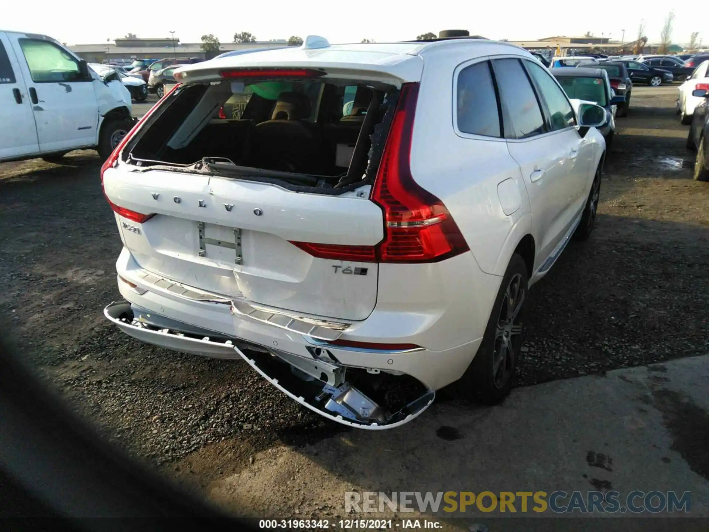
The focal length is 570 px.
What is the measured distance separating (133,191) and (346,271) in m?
1.21

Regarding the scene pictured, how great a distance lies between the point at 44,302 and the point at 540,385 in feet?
11.9

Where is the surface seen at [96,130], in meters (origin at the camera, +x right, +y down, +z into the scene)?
(-4.13, -2.17, 9.15)

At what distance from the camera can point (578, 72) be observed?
35.1 ft

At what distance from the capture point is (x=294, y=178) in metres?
2.45

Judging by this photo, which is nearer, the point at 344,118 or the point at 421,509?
the point at 421,509

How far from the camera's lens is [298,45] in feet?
11.2

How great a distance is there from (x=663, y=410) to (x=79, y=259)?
481 centimetres

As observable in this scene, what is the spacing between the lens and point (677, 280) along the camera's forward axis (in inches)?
186

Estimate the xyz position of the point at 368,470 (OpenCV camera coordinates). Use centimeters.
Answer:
(6, 95, 266)

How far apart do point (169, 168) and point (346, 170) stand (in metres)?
0.94

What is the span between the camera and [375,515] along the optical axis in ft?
7.97

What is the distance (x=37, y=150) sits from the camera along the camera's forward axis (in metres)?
8.24

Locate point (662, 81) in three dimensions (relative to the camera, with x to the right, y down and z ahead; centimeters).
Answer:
(1784, -1066, 3306)

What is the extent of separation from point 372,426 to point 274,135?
6.15 feet

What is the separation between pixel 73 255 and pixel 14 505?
334cm

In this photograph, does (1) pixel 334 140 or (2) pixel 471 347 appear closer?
(2) pixel 471 347

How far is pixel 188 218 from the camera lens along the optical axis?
258 cm

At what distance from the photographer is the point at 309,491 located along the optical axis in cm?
254

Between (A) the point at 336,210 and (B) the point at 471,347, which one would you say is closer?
(A) the point at 336,210

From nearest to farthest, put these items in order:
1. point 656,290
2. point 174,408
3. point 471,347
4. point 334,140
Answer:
point 471,347 → point 174,408 → point 334,140 → point 656,290

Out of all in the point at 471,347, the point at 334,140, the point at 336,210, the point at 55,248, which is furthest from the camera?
the point at 55,248

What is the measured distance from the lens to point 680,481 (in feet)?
8.37
